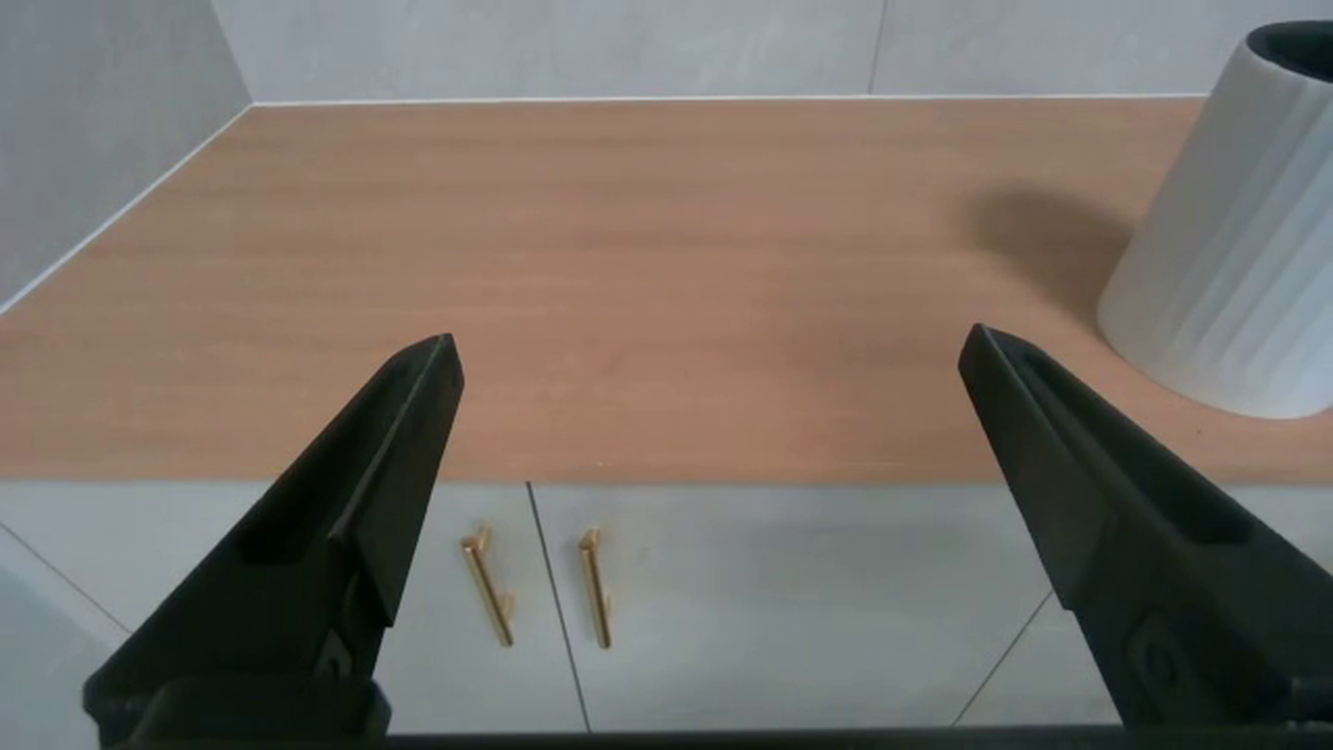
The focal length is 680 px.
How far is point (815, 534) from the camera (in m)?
0.47
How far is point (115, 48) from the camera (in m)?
0.65
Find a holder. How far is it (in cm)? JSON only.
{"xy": [1246, 230], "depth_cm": 39.3}
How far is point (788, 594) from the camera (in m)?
0.55
